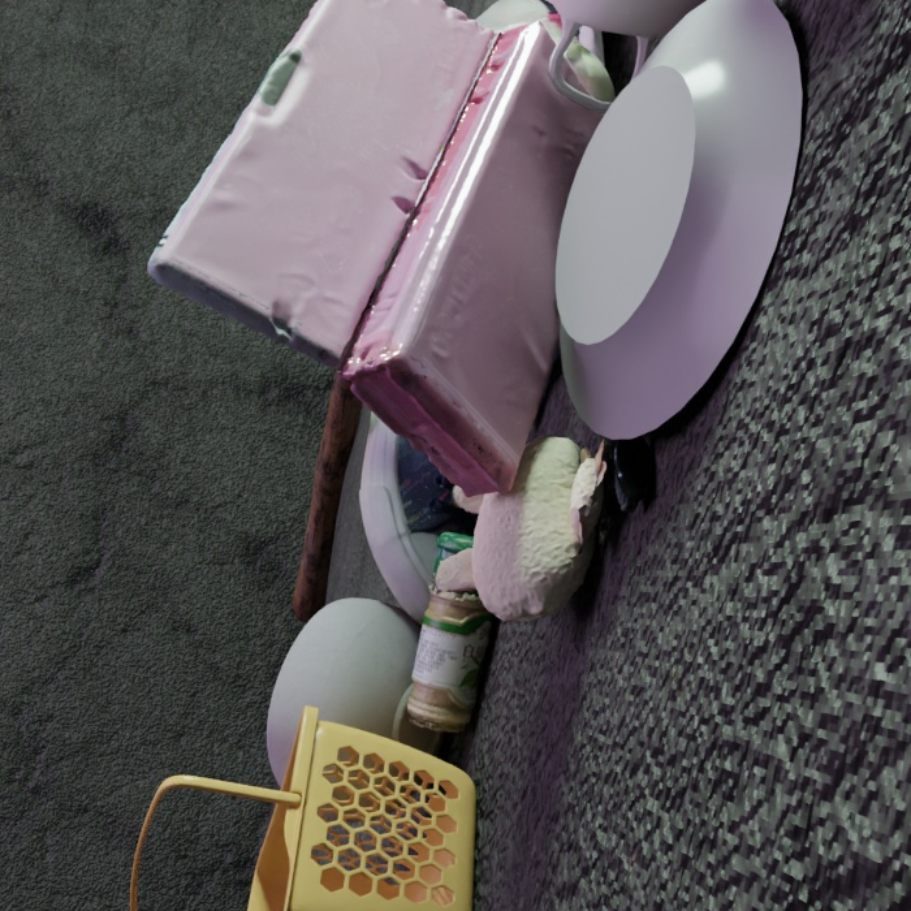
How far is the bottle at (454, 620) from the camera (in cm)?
68.2
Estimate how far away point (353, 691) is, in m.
0.691
